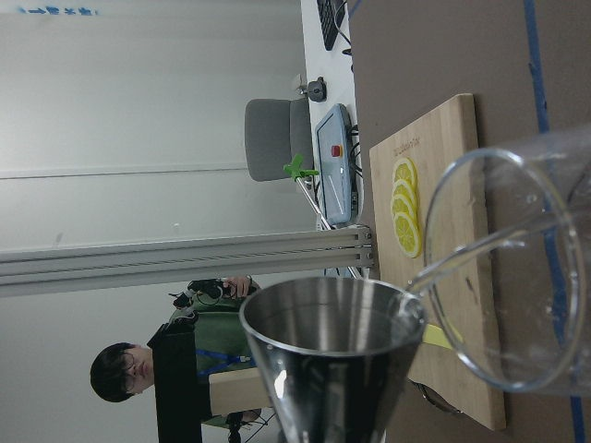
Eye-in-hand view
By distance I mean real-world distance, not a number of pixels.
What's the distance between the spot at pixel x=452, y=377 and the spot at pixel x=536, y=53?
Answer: 0.329 m
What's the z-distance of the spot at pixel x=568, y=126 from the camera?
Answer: 0.318 m
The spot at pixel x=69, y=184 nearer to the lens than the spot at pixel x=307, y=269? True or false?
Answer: False
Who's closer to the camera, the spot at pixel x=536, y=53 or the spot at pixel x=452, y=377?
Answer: The spot at pixel x=536, y=53
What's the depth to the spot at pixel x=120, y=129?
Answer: 2.471 m
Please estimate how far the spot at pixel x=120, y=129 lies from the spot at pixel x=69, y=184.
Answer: 0.416 m
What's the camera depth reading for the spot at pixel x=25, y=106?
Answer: 2.379 m
